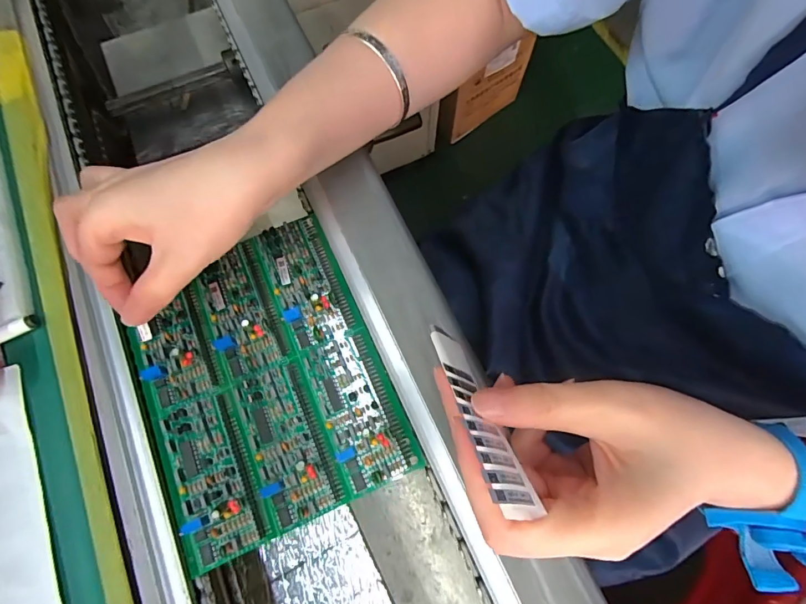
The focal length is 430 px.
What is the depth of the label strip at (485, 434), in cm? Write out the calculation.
Edges: (430, 329), (529, 521)
Real size ≈ 8.6 cm
Size in the image = √((529 − 430)² + (521 − 329)²) = 216 px
Depth = focal length × real size ÷ size in the image = 430 × 8.6 ÷ 216 = 17.1 cm
